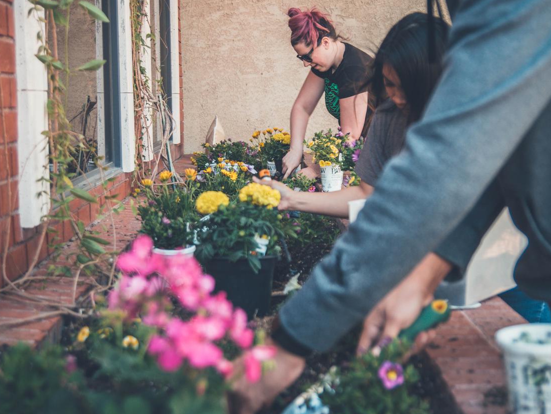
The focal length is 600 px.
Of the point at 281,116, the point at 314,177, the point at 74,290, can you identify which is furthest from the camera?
the point at 281,116

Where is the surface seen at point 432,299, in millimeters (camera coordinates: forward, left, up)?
(1329, -351, -208)

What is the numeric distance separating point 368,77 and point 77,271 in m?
1.46

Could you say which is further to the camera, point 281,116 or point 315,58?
point 281,116

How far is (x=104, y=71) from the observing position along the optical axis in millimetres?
3955

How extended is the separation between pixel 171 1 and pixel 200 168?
2273mm

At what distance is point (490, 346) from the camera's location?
1.73 meters

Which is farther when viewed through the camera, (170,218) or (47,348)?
(170,218)

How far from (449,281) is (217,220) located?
1018mm

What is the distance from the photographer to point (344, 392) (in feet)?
4.50

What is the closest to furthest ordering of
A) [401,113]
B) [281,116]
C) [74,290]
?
[74,290], [401,113], [281,116]

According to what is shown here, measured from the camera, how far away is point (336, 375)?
1421 millimetres

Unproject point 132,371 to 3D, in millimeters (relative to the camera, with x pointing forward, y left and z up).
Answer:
(968, 229, -263)

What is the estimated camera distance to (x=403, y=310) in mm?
1220

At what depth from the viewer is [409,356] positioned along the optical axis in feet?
4.34

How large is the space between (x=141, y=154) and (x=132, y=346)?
295cm

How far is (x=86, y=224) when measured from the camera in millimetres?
3022

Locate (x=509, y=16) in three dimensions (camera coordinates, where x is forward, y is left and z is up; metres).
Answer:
(0.89, -0.35, 0.29)

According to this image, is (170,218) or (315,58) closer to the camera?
(170,218)

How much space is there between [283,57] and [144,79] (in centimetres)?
337

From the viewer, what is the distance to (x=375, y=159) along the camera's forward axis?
2.61 meters

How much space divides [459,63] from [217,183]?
8.31ft

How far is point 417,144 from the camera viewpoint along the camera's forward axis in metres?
0.95
